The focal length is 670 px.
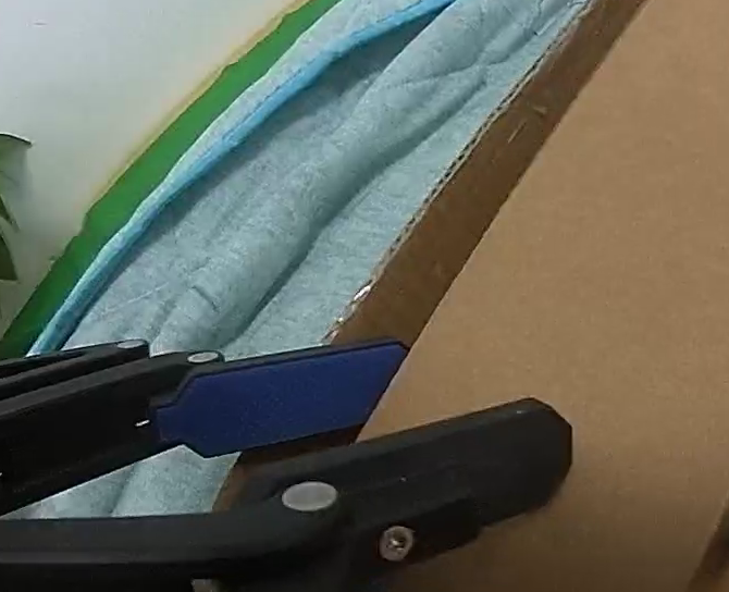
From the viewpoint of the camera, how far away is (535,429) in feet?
0.342

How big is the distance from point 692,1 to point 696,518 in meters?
0.142

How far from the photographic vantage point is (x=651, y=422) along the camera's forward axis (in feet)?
0.353

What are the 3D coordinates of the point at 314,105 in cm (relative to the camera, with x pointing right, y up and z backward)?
(-3.2, 10.7, -37.1)

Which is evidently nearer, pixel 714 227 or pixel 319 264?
pixel 714 227

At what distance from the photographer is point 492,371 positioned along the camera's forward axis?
0.130 meters

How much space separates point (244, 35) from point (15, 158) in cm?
28.1

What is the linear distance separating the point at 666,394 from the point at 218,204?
0.922ft

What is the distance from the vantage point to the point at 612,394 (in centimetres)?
11.4

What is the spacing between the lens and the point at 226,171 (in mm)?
363

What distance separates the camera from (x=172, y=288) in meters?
0.330

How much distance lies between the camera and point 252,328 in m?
0.305

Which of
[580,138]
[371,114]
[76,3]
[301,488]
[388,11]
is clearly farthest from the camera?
[76,3]

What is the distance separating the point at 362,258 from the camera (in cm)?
29.5

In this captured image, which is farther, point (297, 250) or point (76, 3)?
point (76, 3)

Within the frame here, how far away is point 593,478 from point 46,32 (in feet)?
2.155

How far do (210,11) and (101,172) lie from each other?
20.2cm

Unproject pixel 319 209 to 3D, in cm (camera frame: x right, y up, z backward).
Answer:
(-2.3, 4.1, -32.2)

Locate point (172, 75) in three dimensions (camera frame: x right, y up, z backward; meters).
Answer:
(-0.218, 0.230, -0.674)

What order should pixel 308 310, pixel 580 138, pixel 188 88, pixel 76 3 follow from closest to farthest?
pixel 580 138 → pixel 308 310 → pixel 76 3 → pixel 188 88

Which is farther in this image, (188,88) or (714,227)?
(188,88)

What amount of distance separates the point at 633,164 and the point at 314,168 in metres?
0.212

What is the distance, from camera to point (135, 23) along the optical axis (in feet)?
2.050
